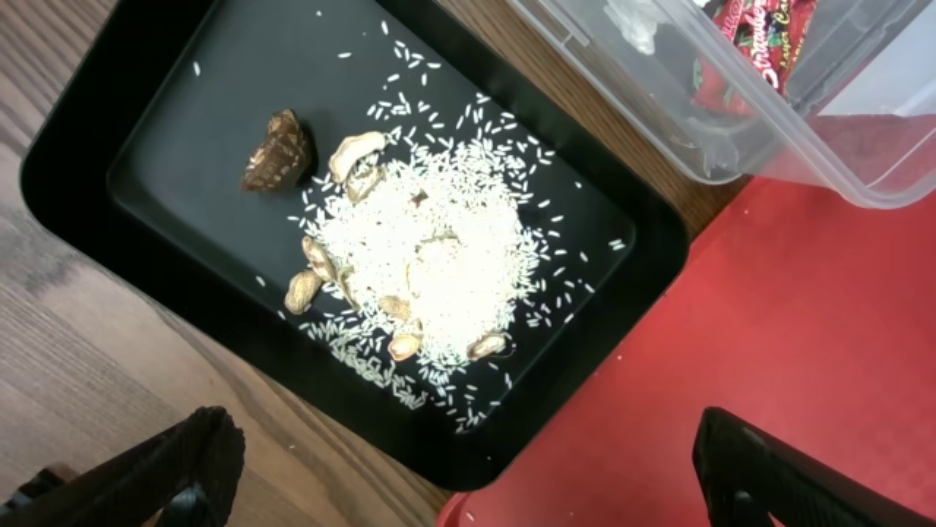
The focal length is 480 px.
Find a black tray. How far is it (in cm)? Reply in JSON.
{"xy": [151, 132], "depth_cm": 24.4}
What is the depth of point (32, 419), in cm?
27.5
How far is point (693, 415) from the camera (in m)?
0.291
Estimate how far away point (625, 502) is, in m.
0.303
